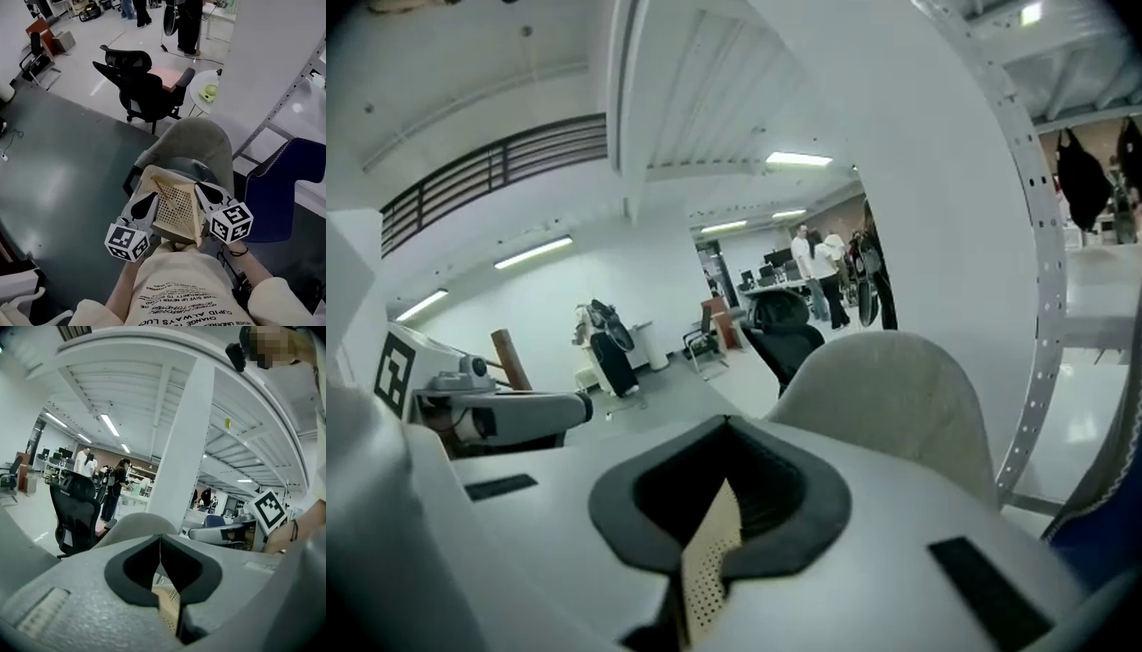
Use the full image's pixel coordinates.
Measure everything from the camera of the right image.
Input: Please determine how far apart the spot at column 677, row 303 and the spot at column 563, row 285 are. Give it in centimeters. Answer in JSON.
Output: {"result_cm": 189.5}
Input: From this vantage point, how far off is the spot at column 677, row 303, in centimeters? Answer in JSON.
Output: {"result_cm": 365.9}
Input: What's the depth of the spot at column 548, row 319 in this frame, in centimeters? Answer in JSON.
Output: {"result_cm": 268.6}
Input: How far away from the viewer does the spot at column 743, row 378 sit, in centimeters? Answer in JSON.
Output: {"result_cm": 270.9}
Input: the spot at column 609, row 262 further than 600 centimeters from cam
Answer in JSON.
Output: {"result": false}
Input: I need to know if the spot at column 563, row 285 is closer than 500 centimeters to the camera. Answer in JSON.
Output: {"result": true}
